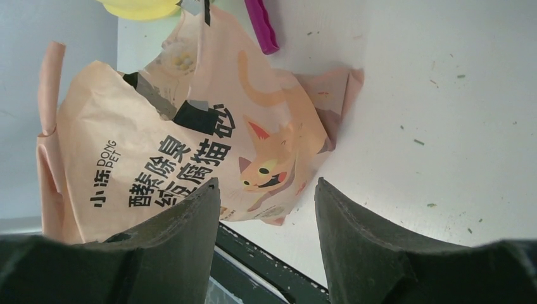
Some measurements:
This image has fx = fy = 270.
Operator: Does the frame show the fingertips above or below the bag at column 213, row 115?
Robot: below
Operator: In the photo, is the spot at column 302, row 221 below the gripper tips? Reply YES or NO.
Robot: YES
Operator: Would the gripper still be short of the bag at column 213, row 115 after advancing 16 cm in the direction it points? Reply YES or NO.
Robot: NO
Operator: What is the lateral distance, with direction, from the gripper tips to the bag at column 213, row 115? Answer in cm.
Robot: left 4.3
